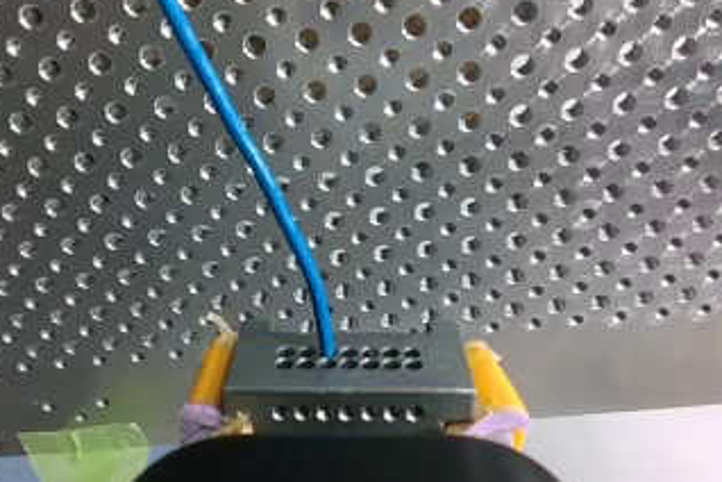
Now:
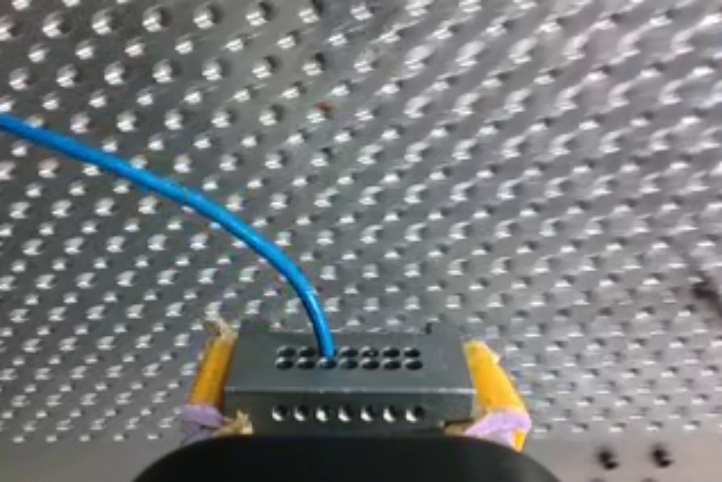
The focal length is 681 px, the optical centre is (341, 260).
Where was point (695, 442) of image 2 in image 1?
out of view
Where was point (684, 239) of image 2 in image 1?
out of view
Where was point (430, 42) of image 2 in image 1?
out of view
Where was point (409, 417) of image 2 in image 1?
moved
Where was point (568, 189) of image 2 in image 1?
out of view
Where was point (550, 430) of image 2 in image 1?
out of view
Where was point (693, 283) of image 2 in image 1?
out of view
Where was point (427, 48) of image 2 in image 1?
out of view
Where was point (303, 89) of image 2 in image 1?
out of view
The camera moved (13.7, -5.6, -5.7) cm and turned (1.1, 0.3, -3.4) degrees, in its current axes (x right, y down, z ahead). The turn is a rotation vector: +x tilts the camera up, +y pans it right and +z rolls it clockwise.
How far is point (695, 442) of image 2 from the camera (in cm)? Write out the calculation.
Same point in image 1: out of view, so can't triangulate
Estimated depth ≈ 37.5 cm
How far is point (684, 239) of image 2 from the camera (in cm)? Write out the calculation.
Same point in image 1: out of view, so can't triangulate
Estimated depth ≈ 30.5 cm
